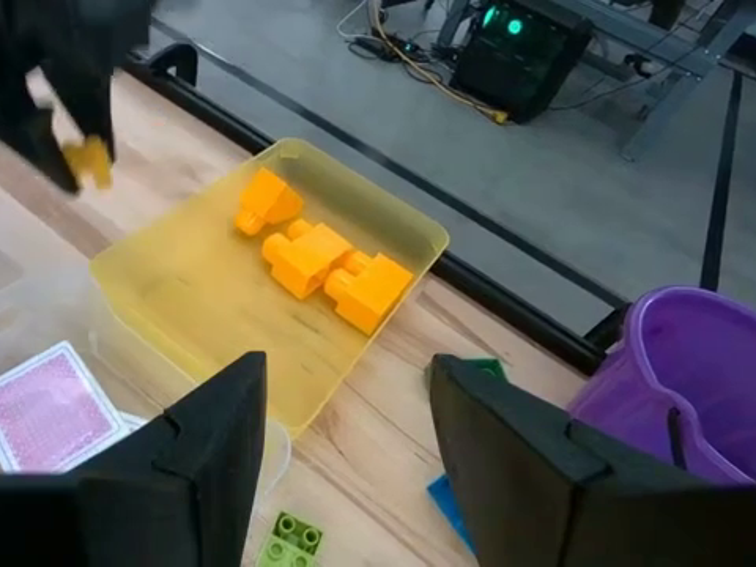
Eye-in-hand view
the purple bucket located at x=706, y=361 L/R of the fingertips:
Right
lateral correction for the yellow tray located at x=192, y=290:
Left
end effector to the yellow tray located at x=192, y=290 axial:
12 inches
forward distance from the jaw tips along the gripper's axis to the purple bucket located at x=706, y=361:
10 inches
